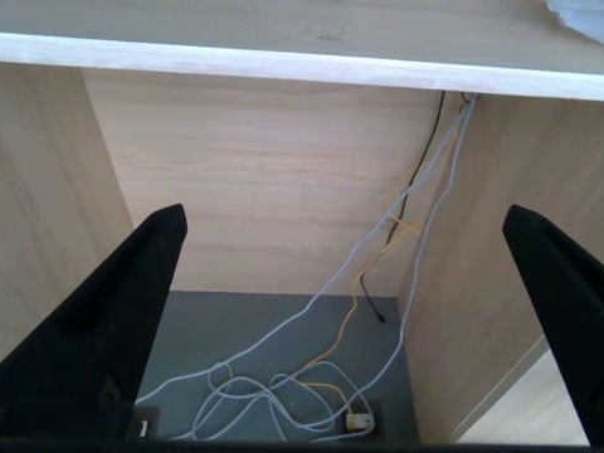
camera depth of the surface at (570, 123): 0.563m.
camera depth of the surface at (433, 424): 0.989m.
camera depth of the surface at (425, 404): 1.041m.
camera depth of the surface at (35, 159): 0.713m.
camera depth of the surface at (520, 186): 0.670m.
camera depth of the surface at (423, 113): 0.883m.
